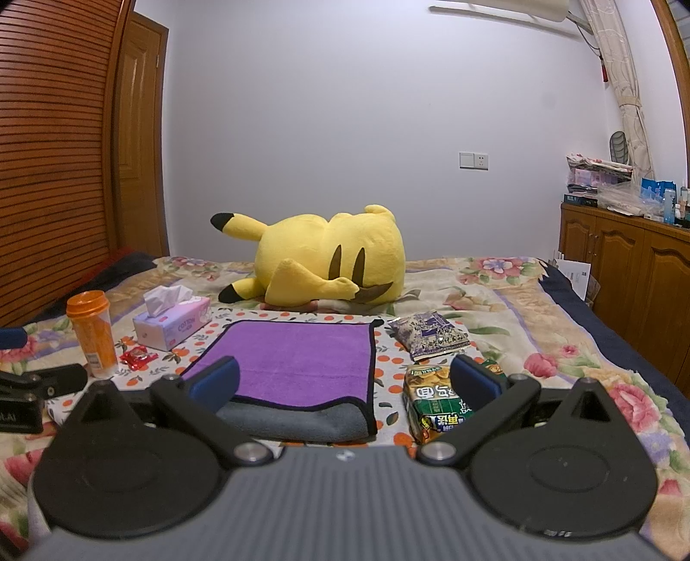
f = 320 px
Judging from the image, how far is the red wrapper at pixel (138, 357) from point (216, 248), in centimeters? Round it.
160 centimeters

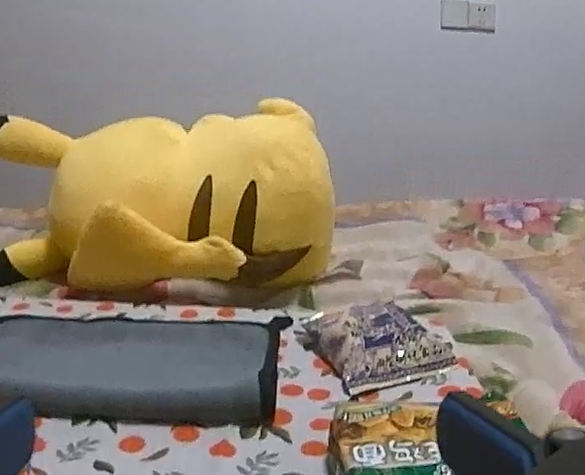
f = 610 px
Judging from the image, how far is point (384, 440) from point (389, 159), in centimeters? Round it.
150 centimeters

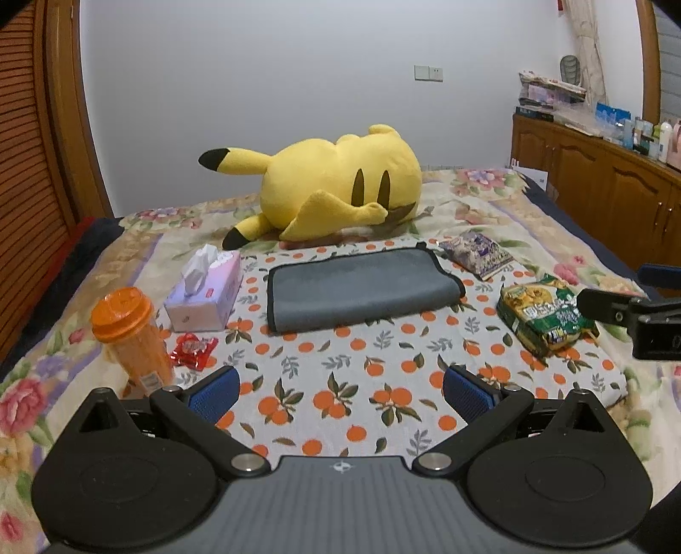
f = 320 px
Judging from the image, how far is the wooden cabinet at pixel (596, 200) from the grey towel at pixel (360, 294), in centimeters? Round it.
137 centimeters

